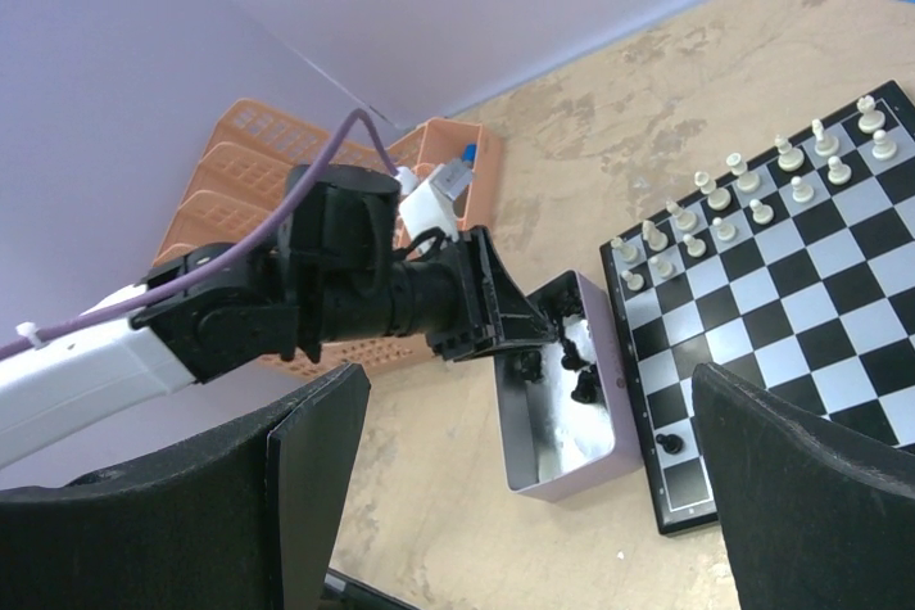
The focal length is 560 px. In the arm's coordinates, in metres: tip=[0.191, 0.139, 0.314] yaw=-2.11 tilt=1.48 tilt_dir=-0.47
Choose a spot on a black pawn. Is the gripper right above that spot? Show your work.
Black pawn: at (669, 442)
Going straight down, the gripper lands at: (833, 533)
Gap right in the picture: about -0.097 m
Gap up in the picture: about 0.079 m
Picture right, in the arm's axes = (cos(yaw), sin(yaw)) = (cos(-2.11), sin(-2.11)) = (-0.513, -0.858)
Picture up, in the arm's axes = (-sin(yaw), cos(yaw)) = (0.858, -0.513)
Move = gap right * picture right + gap up * picture up = -0.097 * (-0.513, -0.858) + 0.079 * (0.858, -0.513) = (0.118, 0.043) m
Target = tip + move = (0.191, 0.139) + (0.118, 0.043) = (0.309, 0.182) m
Distance to move = sqrt(0.118^2 + 0.043^2) = 0.126 m
Lined up (within 0.02 m)? 0.126 >= 0.02, so no
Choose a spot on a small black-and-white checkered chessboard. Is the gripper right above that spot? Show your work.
Small black-and-white checkered chessboard: at (834, 305)
Going straight down, the gripper lands at: (833, 533)
Gap right in the picture: about 0.043 m
Gap up in the picture: about 0.149 m
Picture right, in the arm's axes = (cos(yaw), sin(yaw)) = (cos(-2.11), sin(-2.11)) = (-0.513, -0.858)
Picture up, in the arm's axes = (-sin(yaw), cos(yaw)) = (0.858, -0.513)
Move = gap right * picture right + gap up * picture up = 0.043 * (-0.513, -0.858) + 0.149 * (0.858, -0.513) = (0.106, -0.113) m
Target = tip + move = (0.191, 0.139) + (0.106, -0.113) = (0.297, 0.026) m
Distance to move = sqrt(0.106^2 + (-0.113)^2) = 0.155 m
Lined up (within 0.02 m)? 0.155 >= 0.02, so no
